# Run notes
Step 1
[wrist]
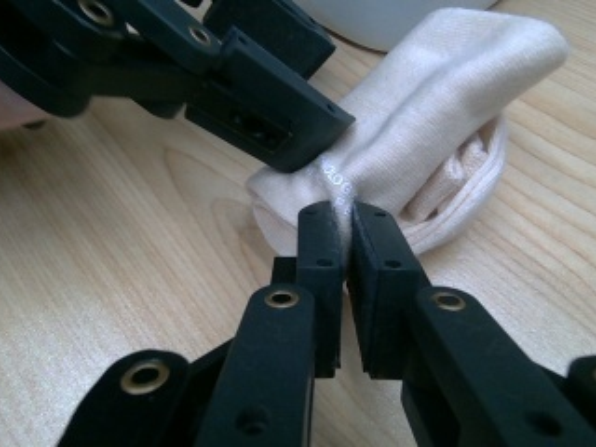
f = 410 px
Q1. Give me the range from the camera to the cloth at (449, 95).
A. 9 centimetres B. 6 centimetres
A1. A. 9 centimetres

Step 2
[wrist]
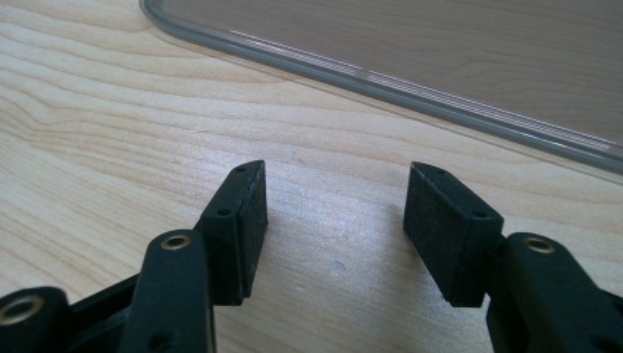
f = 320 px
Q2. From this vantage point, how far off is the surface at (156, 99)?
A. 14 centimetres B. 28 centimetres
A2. A. 14 centimetres

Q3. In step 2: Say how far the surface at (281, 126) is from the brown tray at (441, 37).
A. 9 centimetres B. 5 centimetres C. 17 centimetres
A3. A. 9 centimetres

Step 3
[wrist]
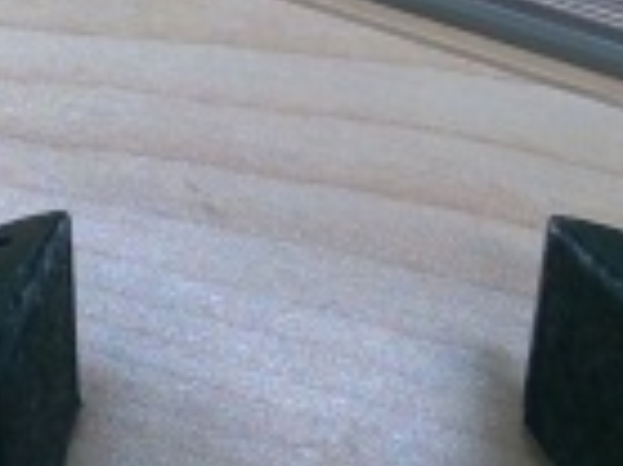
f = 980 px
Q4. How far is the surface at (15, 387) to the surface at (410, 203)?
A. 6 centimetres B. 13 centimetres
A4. A. 6 centimetres

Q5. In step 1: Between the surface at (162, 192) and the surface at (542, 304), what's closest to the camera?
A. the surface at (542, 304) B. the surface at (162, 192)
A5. A. the surface at (542, 304)

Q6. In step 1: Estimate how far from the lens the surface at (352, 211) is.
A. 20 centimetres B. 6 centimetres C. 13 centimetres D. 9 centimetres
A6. D. 9 centimetres

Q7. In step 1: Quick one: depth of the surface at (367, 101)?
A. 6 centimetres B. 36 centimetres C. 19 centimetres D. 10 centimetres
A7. D. 10 centimetres

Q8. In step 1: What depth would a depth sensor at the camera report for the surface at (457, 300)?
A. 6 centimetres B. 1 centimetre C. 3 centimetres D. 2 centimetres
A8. A. 6 centimetres

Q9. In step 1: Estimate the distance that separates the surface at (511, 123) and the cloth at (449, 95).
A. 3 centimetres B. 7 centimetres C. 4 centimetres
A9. B. 7 centimetres

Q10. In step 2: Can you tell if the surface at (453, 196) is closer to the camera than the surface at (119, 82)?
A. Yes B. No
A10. A. Yes

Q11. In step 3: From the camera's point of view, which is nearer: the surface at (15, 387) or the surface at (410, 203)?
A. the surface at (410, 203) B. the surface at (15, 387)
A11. B. the surface at (15, 387)

